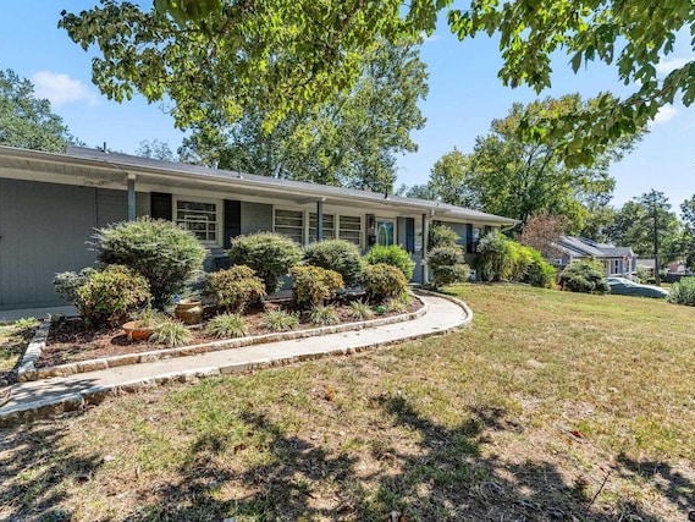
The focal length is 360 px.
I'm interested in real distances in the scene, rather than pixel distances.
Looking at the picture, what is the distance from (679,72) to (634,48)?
0.50 m

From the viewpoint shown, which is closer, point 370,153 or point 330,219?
point 330,219

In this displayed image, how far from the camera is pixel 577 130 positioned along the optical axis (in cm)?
280

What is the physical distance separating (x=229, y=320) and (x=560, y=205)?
2830cm

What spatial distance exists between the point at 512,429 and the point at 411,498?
1.39m

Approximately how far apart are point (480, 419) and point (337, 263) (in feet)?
16.9

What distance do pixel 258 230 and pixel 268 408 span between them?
7610mm

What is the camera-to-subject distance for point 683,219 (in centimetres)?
4802

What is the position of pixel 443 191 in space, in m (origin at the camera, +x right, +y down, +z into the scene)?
(9.35, -6.71, 34.17)

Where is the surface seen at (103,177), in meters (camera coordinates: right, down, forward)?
(-4.99, -1.70, 7.46)

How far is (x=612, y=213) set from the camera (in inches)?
1594

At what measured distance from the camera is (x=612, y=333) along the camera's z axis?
683 centimetres

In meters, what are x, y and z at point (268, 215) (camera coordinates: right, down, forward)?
(-2.32, -1.33, 10.57)

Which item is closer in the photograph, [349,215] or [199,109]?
[199,109]

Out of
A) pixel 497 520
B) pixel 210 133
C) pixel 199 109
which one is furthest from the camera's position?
pixel 210 133

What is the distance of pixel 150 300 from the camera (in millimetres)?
5999

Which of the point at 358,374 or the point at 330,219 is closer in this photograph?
the point at 358,374

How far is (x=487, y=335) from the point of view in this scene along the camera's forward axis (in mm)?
6375

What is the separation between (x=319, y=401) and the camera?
356 centimetres

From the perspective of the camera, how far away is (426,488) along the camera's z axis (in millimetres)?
2307

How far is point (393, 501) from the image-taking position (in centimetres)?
217

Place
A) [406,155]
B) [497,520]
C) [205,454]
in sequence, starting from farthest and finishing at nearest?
1. [406,155]
2. [205,454]
3. [497,520]

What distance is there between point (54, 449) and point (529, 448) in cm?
364
